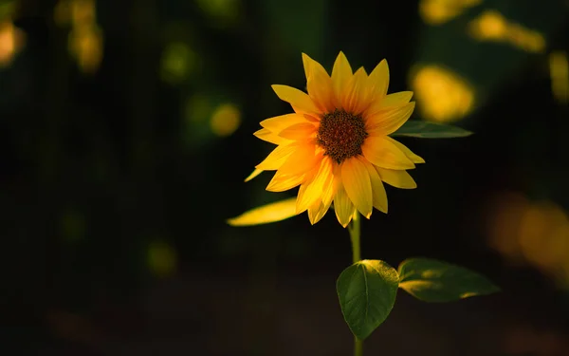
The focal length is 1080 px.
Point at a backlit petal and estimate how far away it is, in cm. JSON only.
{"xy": [357, 185], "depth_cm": 68.7}
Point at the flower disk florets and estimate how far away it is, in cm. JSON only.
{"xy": [341, 135], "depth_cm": 70.6}
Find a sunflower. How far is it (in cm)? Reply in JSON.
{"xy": [339, 141], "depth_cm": 70.0}
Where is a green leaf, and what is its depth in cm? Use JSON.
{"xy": [441, 281], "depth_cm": 77.8}
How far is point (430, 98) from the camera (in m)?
1.123
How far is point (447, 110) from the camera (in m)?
1.118
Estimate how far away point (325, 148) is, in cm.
70.5
